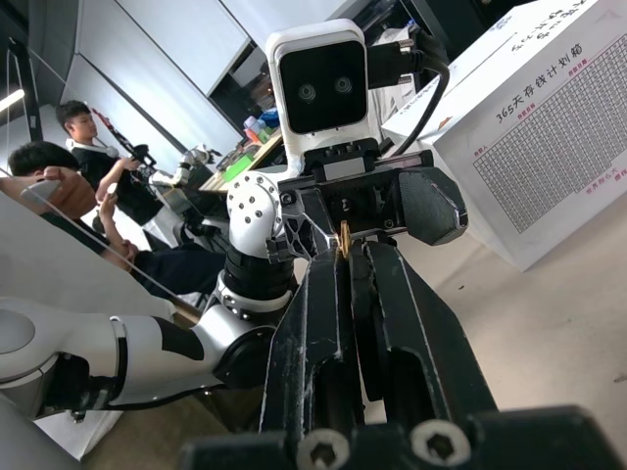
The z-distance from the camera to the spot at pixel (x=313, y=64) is 175 mm.
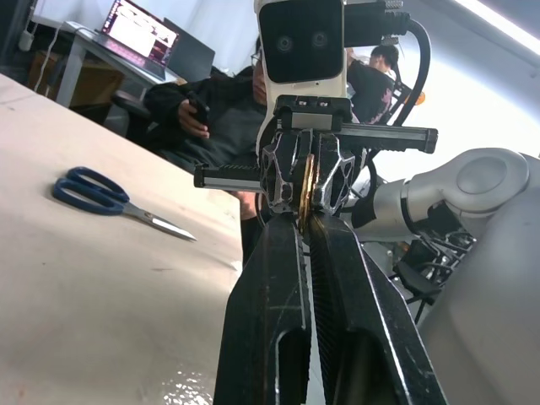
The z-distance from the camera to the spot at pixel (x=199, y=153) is 1025 mm.
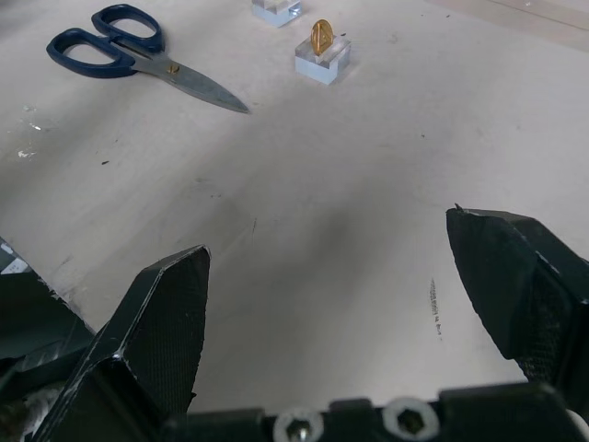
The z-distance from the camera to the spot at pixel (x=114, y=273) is 175 mm.
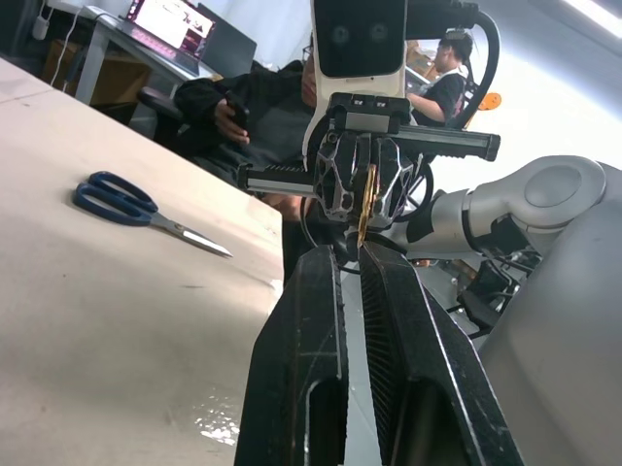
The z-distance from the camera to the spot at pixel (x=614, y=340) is 201 mm.
